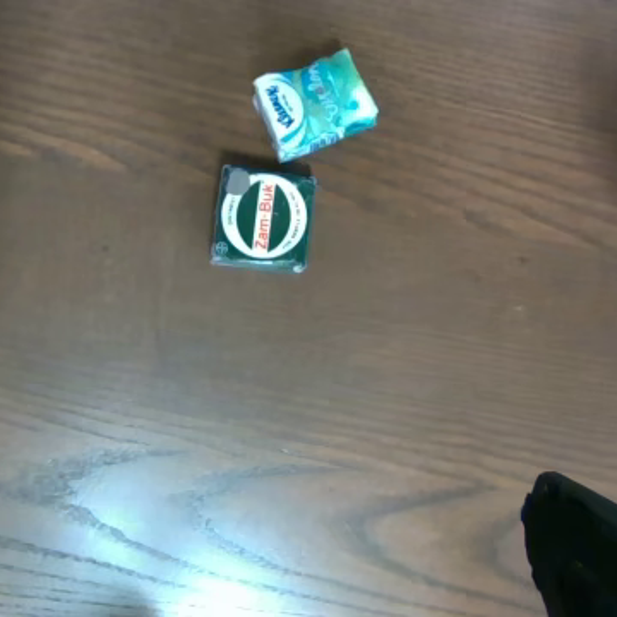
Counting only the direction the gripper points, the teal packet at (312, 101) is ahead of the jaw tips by 31.0 cm.
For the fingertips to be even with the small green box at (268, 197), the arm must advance 28.7 cm.
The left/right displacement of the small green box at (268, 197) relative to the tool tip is 1.1 cm right.
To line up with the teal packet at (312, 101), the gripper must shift right.
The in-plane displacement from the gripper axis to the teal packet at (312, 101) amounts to 3.9 cm right and 3.5 cm up.
